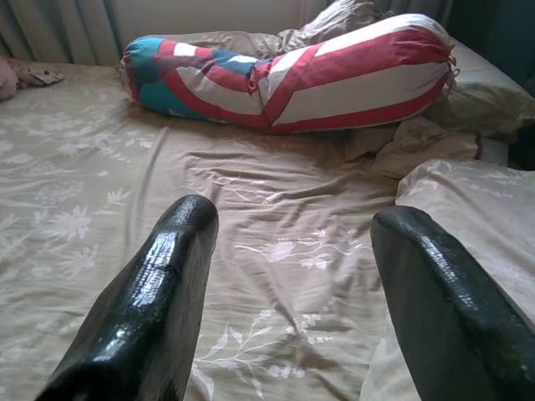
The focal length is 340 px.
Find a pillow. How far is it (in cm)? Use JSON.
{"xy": [374, 75], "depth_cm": 69.2}
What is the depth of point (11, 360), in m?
0.408
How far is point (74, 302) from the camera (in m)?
0.481
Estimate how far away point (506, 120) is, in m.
0.770
